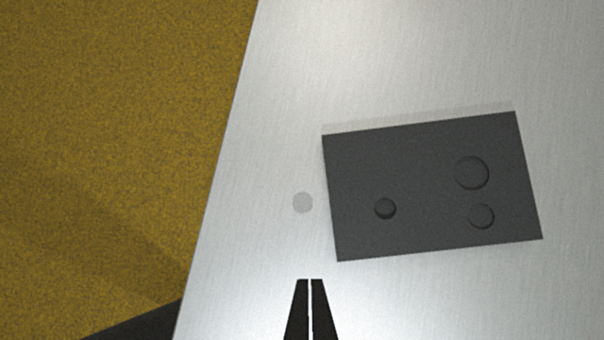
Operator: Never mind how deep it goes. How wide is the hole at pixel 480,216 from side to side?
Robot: 2 centimetres
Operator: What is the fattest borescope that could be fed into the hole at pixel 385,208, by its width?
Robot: 2 centimetres
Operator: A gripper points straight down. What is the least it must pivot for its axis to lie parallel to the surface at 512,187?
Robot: 90°
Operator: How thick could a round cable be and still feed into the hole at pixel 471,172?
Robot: 3 centimetres
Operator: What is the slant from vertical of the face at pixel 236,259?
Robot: 90°
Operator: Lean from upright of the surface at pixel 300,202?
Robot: 90°
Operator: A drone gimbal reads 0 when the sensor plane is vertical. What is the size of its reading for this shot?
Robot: 79°
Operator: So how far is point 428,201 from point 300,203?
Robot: 11 centimetres
